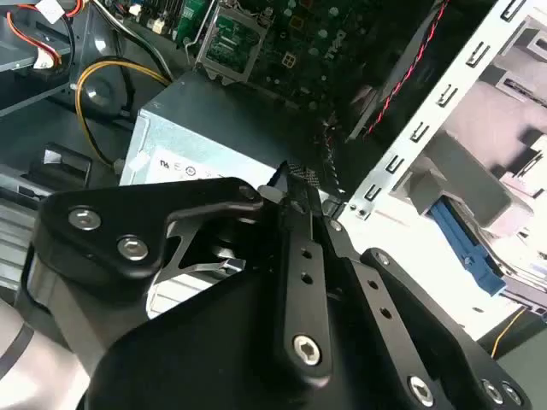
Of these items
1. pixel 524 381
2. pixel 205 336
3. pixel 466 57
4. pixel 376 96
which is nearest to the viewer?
pixel 205 336

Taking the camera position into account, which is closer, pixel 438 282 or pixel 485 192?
pixel 485 192

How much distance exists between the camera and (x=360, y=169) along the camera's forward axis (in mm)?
220

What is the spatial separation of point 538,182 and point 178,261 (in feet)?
1.375

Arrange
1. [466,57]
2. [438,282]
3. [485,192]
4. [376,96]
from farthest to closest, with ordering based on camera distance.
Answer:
1. [438,282]
2. [485,192]
3. [376,96]
4. [466,57]

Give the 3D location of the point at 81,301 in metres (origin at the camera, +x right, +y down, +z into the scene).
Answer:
(-0.038, 0.020, 0.067)

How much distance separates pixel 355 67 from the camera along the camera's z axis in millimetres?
314

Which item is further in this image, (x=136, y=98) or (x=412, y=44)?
(x=136, y=98)

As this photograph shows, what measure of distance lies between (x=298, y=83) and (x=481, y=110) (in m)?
0.190

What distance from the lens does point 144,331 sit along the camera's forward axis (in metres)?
0.060

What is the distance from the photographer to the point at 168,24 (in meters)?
0.294

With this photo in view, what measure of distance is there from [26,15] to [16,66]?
3.8 centimetres

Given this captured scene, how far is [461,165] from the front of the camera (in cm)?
31.2

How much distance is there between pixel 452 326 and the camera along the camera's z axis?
9.3 centimetres

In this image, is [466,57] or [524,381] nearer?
[466,57]

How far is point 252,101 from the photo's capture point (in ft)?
0.979

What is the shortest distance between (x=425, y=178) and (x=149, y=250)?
1.211ft

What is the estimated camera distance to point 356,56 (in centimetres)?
30.9

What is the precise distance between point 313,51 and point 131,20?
0.166 metres

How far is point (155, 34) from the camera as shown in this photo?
0.311m

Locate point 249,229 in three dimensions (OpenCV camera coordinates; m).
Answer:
(-0.007, 0.008, 0.110)

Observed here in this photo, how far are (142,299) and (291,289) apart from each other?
0.033m

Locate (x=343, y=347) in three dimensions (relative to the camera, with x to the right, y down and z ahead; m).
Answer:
(0.016, 0.033, 0.078)
